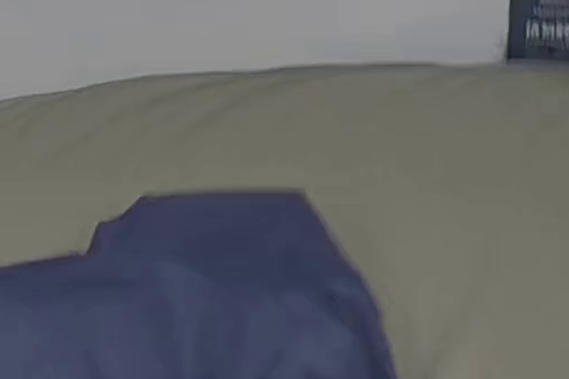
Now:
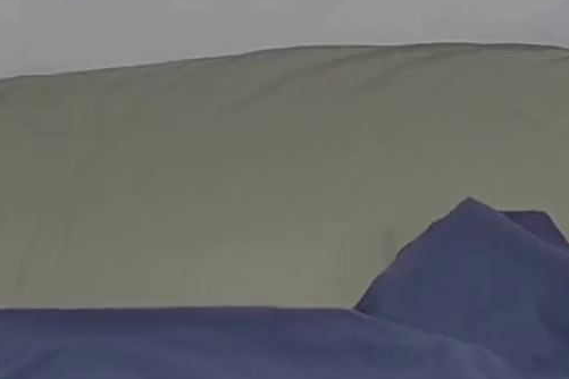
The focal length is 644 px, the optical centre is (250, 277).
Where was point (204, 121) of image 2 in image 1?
[10, 179]
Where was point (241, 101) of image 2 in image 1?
[56, 151]
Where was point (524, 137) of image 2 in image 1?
[358, 185]
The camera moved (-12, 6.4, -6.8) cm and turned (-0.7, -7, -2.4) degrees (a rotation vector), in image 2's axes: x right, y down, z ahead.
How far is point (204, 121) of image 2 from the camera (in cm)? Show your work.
Match in image 1: (10, 179)
Lens distortion: too large to triangulate
Depth by eye ≈ 76.3 cm
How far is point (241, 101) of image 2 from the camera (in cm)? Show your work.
Match in image 1: (56, 151)
Lens distortion: too large to triangulate
Depth by eye ≈ 81.6 cm
